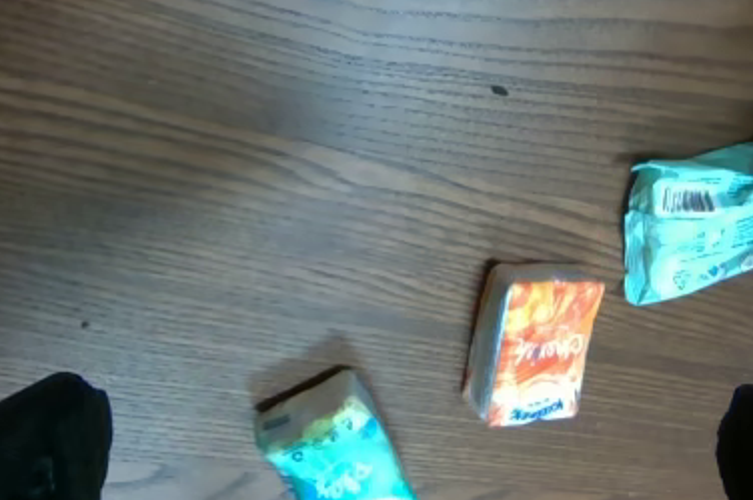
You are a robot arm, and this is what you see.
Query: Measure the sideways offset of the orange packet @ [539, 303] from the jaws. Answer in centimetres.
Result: right: 6.1 cm
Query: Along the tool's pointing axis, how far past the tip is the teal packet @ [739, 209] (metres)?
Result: approximately 0.203 m
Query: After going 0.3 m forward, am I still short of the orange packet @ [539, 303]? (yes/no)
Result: no
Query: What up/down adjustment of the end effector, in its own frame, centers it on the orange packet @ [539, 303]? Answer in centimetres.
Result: down: 10.7 cm
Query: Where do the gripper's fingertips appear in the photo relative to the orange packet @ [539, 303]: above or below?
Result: below
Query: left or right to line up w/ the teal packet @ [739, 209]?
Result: right
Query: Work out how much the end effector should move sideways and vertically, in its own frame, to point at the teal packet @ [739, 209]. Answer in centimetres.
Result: right: 15.9 cm and down: 7.5 cm
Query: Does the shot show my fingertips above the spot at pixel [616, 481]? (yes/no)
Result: yes
